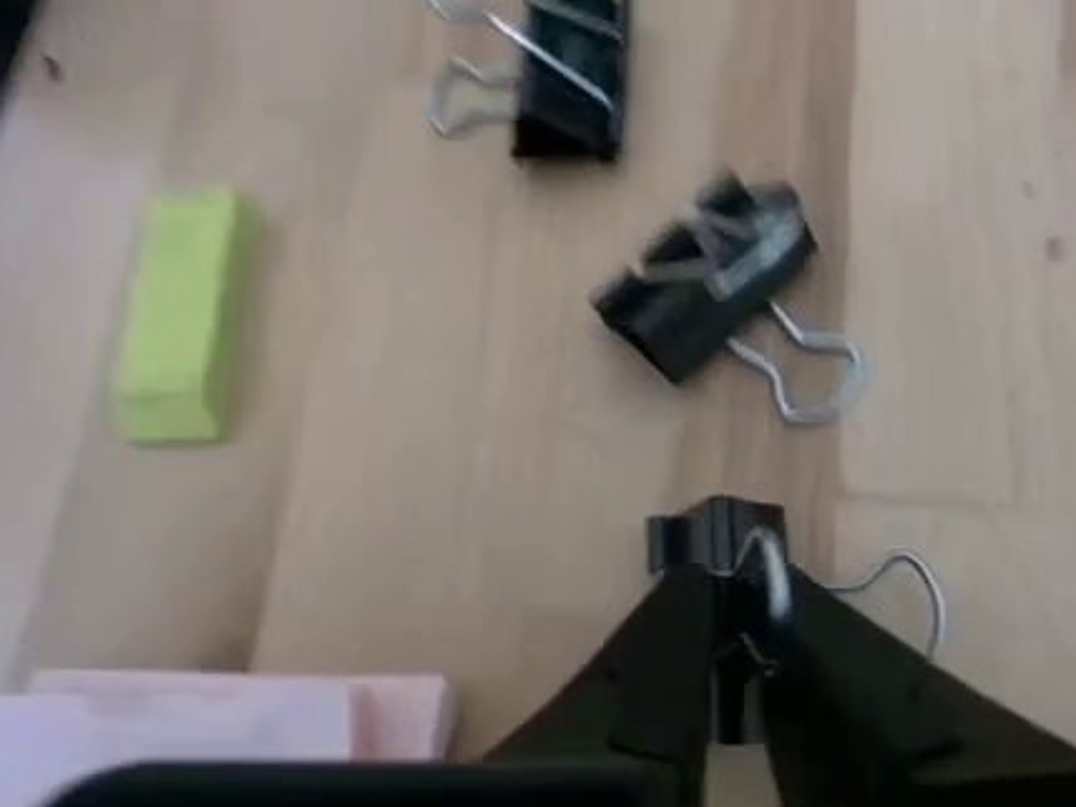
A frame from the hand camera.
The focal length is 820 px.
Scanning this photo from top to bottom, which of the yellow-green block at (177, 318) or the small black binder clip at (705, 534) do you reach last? the small black binder clip
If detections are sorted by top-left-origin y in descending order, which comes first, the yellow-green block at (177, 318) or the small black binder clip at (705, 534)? the small black binder clip
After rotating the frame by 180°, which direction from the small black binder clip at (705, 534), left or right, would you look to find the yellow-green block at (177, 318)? right
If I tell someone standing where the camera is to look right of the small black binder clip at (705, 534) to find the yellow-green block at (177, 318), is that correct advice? no
